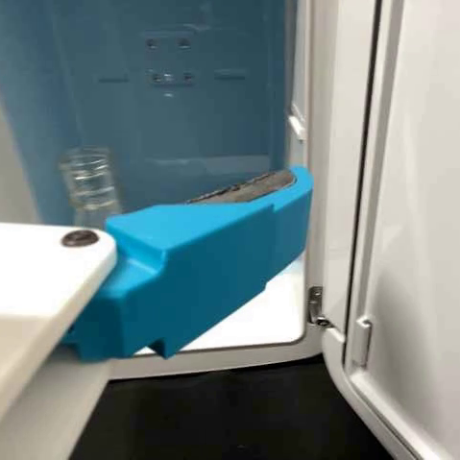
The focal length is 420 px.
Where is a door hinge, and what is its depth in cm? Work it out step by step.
Position in the image: (316, 292)
Edge pixels: (311, 286), (321, 325)
Apparent size = sqrt((321 - 311)**2 + (325 - 286)**2) = 40 px
Real size ~ 2.9 cm
Distance from the camera = focal length * real size / apparent size = 420 * 2.9 / 40 = 30.4 cm
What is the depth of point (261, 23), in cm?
39.6
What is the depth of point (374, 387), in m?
0.278
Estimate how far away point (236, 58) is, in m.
0.410
